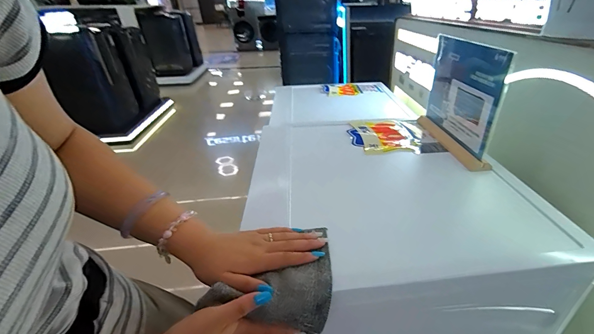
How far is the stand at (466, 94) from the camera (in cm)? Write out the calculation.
Edges: (499, 47), (468, 170)
True size ≈ 28.4 cm
Apparent size = √((499 - 468)² + (170 - 47)²) = 127 px
Focal length ≈ 300 px
Distance from the camera = focal length × true size / apparent size = 300 × 28.4 / 127 = 67.1 cm
